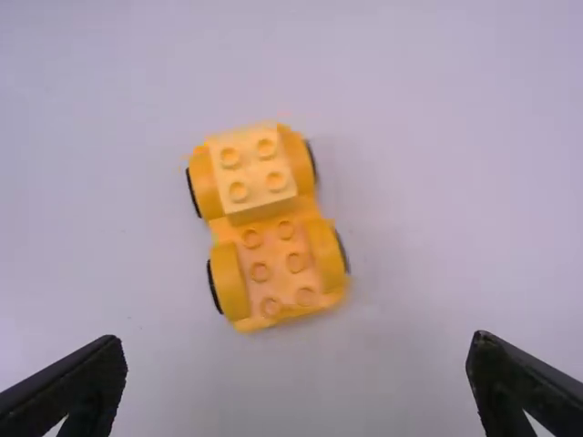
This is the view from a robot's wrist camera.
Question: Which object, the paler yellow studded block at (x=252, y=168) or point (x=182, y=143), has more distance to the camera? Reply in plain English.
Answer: Comparing point (x=182, y=143) and the paler yellow studded block at (x=252, y=168), the more distant object is point (x=182, y=143).

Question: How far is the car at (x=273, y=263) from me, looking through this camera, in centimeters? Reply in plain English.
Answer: From the viewpoint of this photo, the car at (x=273, y=263) is 15.9 cm away.

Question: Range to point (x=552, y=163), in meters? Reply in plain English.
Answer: The estimated depth of point (x=552, y=163) from the camera is 0.201 m.

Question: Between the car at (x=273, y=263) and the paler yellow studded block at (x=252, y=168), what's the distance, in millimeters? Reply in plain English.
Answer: The distance of the car at (x=273, y=263) from the paler yellow studded block at (x=252, y=168) is about 42 mm.

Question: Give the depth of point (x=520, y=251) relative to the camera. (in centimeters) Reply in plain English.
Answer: Along the camera's viewing axis, point (x=520, y=251) is 18.6 cm out.

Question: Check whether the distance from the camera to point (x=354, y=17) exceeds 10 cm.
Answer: yep

